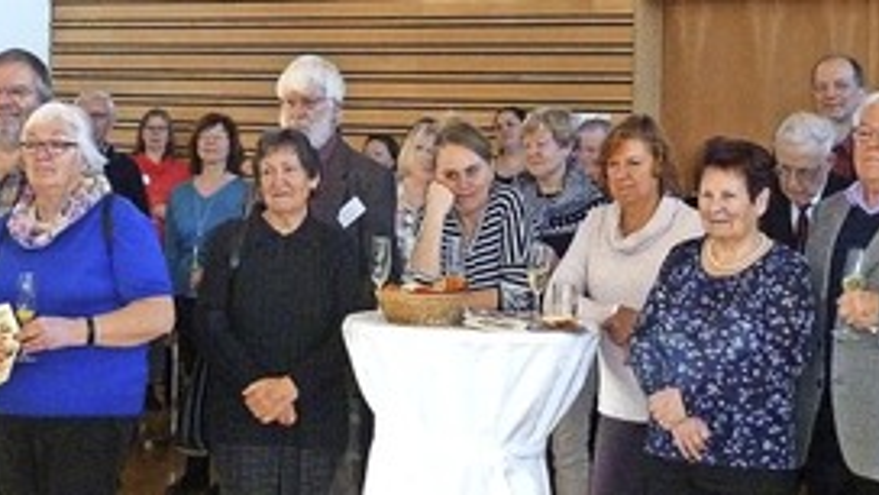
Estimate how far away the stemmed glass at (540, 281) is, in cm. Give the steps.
Edges: (546, 242), (537, 313)
Actual size ~ 18.1 cm
Apparent size = sqrt((546 - 537)**2 + (313 - 242)**2) = 72 px
Focal length ~ 2180 px
Distance = focal length * actual size / apparent size = 2180 * 18.1 / 72 = 548.0 cm
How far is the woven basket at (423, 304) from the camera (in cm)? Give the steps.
Edges: (378, 300), (467, 308)
Actual size ~ 20.5 cm
Apparent size = sqrt((467 - 378)**2 + (308 - 300)**2) = 89 px
Distance = focal length * actual size / apparent size = 2180 * 20.5 / 89 = 502.1 cm
